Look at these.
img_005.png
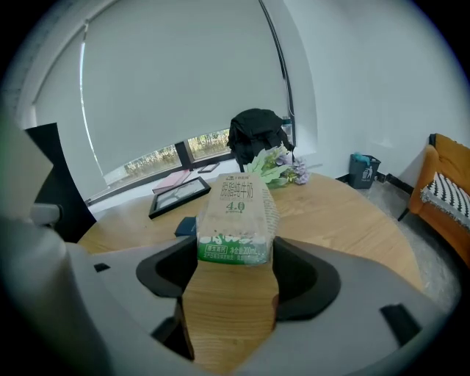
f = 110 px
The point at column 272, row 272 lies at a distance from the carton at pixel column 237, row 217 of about 0.10 m.
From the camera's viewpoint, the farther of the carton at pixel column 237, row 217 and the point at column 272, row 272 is the point at column 272, row 272.
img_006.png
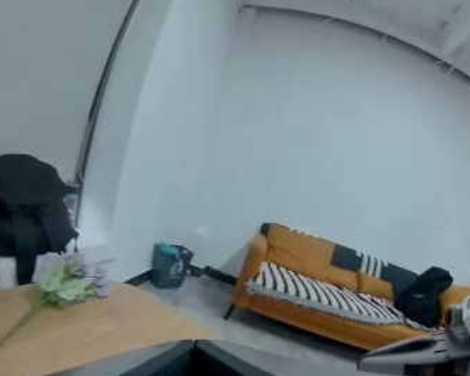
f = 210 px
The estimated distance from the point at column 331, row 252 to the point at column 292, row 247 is 0.33 m.
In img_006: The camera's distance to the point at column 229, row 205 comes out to 1.84 m.
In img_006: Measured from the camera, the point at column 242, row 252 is 1.78 m away.
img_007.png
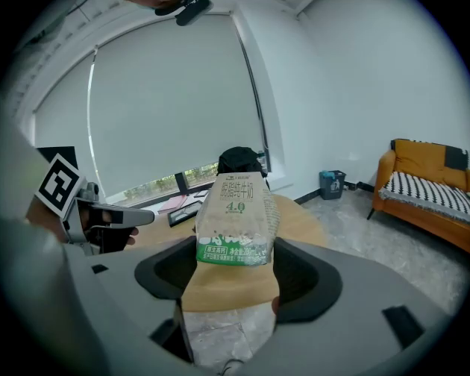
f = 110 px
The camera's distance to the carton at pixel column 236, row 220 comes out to 0.09 m.
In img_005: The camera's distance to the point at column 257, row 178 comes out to 0.13 m.
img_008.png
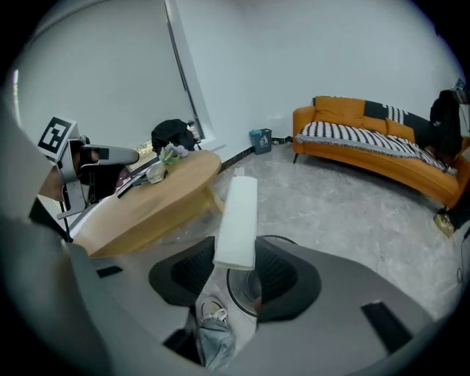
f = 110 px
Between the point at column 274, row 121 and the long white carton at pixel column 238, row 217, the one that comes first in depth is the long white carton at pixel column 238, row 217.
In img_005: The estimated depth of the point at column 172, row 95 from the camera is 0.55 m.
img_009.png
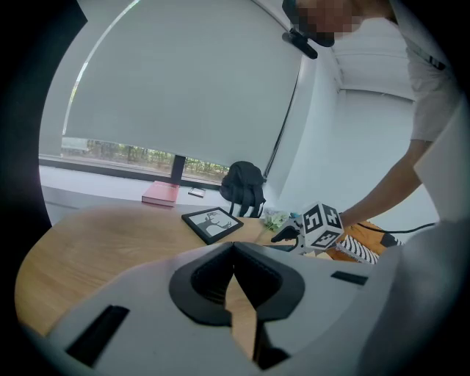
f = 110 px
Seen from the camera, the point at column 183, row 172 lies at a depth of 0.86 m.
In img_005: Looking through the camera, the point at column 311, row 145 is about 0.68 m away.
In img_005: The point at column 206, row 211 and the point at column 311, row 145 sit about 0.88 m from each other.
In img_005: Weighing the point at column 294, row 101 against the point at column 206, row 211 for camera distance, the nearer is the point at column 206, row 211.
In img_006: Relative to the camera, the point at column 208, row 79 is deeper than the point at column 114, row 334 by 1.35 m.
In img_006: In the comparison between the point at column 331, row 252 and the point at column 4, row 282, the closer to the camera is the point at column 4, row 282.
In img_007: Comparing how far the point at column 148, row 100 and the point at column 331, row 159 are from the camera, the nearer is the point at column 148, row 100.
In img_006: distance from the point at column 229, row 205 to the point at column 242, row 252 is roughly 0.43 m
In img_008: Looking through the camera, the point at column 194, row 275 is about 0.07 m away.
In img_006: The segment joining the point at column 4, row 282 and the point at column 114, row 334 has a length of 0.49 m.
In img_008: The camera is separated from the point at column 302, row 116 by 0.76 m.
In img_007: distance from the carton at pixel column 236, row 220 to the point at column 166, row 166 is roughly 1.01 m
